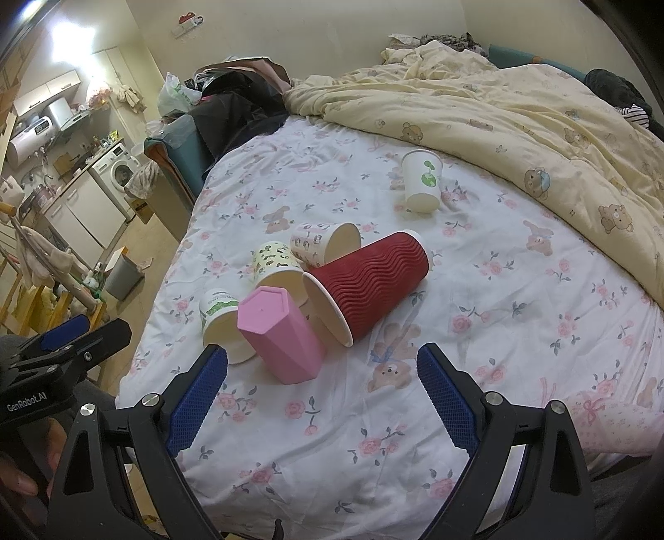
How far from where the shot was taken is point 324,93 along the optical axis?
0.70 metres

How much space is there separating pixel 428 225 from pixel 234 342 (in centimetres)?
30.6

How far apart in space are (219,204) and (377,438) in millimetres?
530

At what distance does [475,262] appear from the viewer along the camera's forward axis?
280 millimetres

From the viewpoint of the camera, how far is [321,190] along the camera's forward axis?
0.47m

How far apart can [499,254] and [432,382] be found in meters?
0.26

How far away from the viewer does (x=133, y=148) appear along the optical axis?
749 millimetres

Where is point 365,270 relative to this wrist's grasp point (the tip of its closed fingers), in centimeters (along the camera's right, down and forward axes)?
(4.0, -4.2, 10.8)

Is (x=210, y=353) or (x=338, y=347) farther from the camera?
(x=338, y=347)

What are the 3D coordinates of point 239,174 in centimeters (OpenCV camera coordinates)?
(-20.8, -25.9, 58.9)

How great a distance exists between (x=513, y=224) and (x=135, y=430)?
1.388ft

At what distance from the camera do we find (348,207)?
0.42 metres

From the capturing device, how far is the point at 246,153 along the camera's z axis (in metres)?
0.67

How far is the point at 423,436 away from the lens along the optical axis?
0.17 meters

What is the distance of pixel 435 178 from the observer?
33.2cm

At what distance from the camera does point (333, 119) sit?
0.67 meters

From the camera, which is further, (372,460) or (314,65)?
(314,65)

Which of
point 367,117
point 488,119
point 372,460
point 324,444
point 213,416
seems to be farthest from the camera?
point 367,117

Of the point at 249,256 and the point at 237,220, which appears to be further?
the point at 237,220

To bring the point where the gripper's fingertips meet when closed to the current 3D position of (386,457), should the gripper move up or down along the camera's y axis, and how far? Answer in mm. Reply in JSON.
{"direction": "down", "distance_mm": 117}

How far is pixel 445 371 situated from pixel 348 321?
0.14 metres

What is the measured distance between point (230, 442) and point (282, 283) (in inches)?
7.27

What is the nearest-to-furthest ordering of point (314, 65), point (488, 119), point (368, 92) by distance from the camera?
point (488, 119) → point (368, 92) → point (314, 65)

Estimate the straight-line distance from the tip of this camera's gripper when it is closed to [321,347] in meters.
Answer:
0.14

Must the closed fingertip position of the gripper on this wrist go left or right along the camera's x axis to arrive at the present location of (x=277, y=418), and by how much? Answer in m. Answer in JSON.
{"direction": "left", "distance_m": 0.045}

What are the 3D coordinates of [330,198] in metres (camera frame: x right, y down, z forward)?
(0.015, -0.140, 0.446)

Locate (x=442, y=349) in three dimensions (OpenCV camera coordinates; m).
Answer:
(0.122, 0.073, 0.231)
